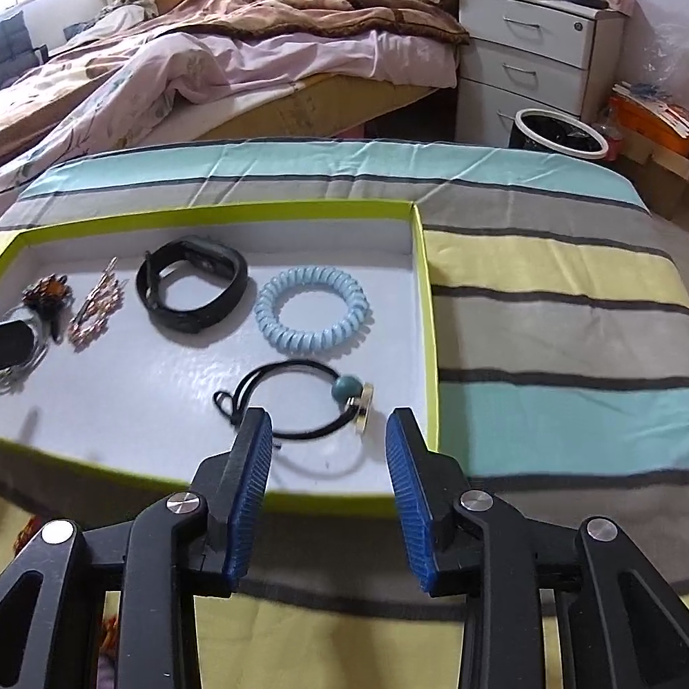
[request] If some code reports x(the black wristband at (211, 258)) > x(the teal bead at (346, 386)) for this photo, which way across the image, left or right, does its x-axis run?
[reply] Left.
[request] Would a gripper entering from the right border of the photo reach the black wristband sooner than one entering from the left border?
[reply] No.
